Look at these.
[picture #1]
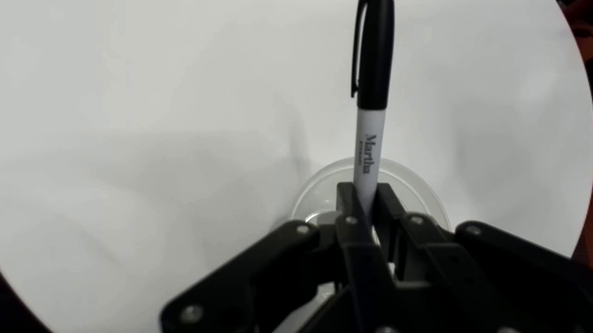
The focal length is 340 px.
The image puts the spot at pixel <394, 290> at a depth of eighty-five millimetres.
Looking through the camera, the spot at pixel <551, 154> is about three hundred thirty-six millimetres away.
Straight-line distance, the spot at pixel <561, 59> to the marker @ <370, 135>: three hundred thirty-nine millimetres.
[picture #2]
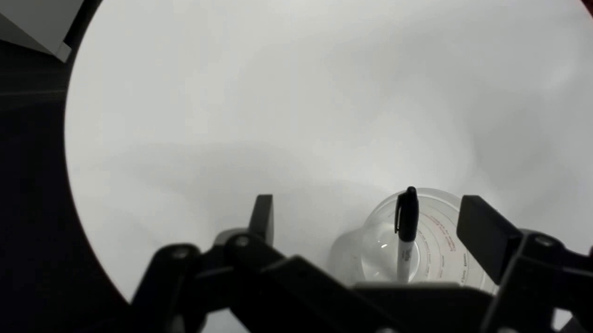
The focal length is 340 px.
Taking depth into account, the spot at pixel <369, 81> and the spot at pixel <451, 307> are three hundred seventeen millimetres apart.
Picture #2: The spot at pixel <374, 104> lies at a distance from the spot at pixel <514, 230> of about two hundred fifty-nine millimetres.
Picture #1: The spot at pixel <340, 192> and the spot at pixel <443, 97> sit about two hundred thirty-four millimetres from each other.
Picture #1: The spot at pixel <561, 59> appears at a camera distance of three hundred sixty-four millimetres.
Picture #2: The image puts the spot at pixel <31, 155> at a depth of six hundred thirty-four millimetres.
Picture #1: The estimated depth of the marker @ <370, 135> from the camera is one hundred fifty-six millimetres.
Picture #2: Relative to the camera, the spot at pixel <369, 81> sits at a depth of three hundred seventy-four millimetres.
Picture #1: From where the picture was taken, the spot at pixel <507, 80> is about three hundred fifty-one millimetres away.
